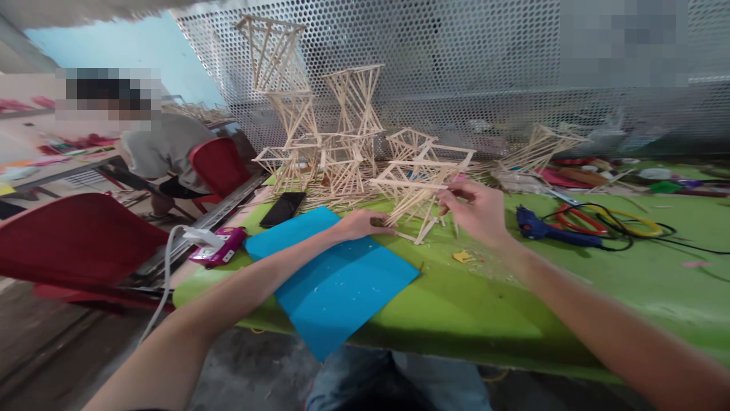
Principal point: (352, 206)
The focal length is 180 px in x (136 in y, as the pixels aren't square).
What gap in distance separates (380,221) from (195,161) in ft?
4.07

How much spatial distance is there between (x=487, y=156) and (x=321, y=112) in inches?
23.34

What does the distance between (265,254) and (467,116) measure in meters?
0.86

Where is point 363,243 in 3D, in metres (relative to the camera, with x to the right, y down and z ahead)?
(0.022, 0.102, 0.370)

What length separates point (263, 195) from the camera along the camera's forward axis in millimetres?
548

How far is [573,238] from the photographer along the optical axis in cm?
33.6

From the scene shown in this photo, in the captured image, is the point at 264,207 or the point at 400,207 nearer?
the point at 400,207

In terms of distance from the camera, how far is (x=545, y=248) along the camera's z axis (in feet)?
1.11

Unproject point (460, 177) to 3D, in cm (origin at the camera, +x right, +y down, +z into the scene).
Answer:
(34.5, -12.1, 57.2)

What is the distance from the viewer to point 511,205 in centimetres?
44.6

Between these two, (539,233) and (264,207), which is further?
(264,207)

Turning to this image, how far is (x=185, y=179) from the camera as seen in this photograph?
44.87 inches

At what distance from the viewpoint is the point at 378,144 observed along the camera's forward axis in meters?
0.66

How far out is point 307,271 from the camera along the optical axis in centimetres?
32.1

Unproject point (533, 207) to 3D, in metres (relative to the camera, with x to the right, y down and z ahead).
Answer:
(0.438, 0.006, 0.435)

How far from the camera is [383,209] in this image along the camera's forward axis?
1.498 ft

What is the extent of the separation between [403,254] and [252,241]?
0.32m

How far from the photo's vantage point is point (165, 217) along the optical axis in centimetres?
164.8

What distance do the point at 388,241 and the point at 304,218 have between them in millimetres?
208

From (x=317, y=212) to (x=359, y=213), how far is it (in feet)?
0.45
